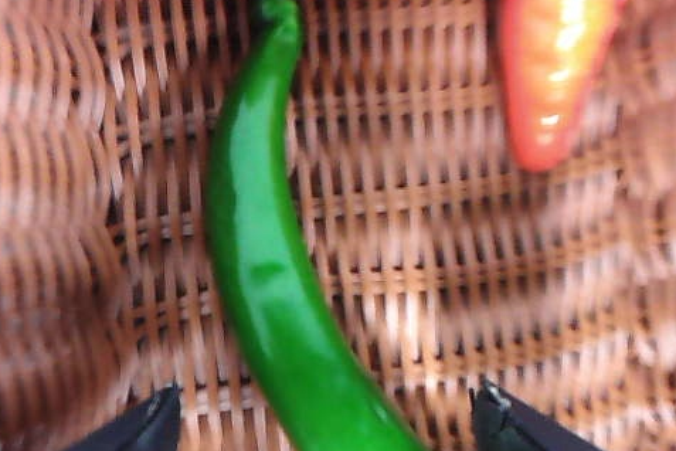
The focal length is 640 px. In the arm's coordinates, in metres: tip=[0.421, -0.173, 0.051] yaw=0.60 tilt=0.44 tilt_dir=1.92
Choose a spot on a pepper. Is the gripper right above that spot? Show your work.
Pepper: at (292, 318)
Going straight down, the gripper lands at: (329, 404)
Gap right in the image: about -0.008 m
Gap up in the image: about 0.017 m
Image right, in the arm's axes = (cos(yaw), sin(yaw)) = (cos(0.60), sin(0.60)) = (0.825, 0.565)
Image up, in the arm's axes = (-sin(yaw), cos(yaw)) = (-0.565, 0.825)
Move = gap right * image right + gap up * image up = -0.008 * (0.825, 0.565) + 0.017 * (-0.565, 0.825) = (-0.016, 0.010) m
New position = tip + move = (0.421, -0.173) + (-0.016, 0.010) = (0.405, -0.163) m
Length of the move = sqrt((-0.016)^2 + 0.010^2) = 0.019 m
Lined up (within 0.02 m)? 0.019 < 0.02, so yes
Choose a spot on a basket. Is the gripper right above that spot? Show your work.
Basket: at (9, 217)
Going straight down, the gripper lands at: (329, 404)
Gap right in the image: about -0.062 m
Gap up in the image: about 0.037 m
Image right, in the arm's axes = (cos(yaw), sin(yaw)) = (cos(0.60), sin(0.60)) = (0.825, 0.565)
Image up, in the arm's axes = (-sin(yaw), cos(yaw)) = (-0.565, 0.825)
Move = gap right * image right + gap up * image up = -0.062 * (0.825, 0.565) + 0.037 * (-0.565, 0.825) = (-0.072, -0.005) m
New position = tip + move = (0.421, -0.173) + (-0.072, -0.005) = (0.349, -0.178) m
Length of the move = sqrt((-0.072)^2 + (-0.005)^2) = 0.072 m
Lined up (within 0.02 m)? 0.072 >= 0.02, so no
